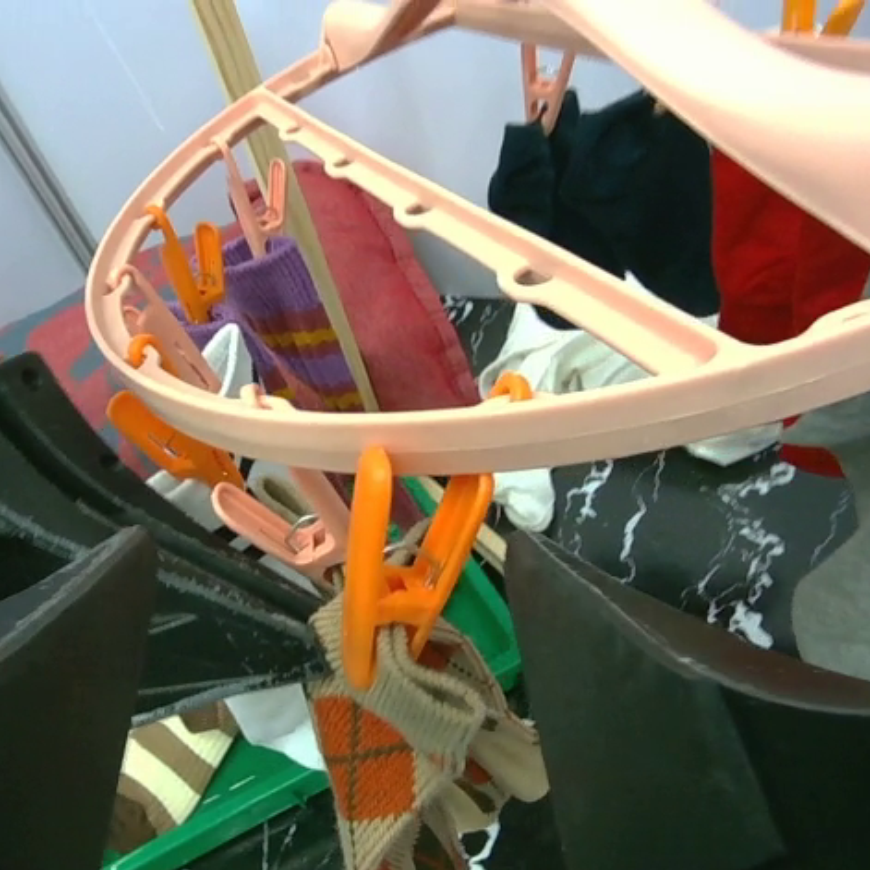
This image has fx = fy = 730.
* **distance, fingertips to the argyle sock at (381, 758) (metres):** 0.066
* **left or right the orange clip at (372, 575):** right
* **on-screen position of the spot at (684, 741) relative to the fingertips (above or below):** below
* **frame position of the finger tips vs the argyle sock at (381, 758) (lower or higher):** higher
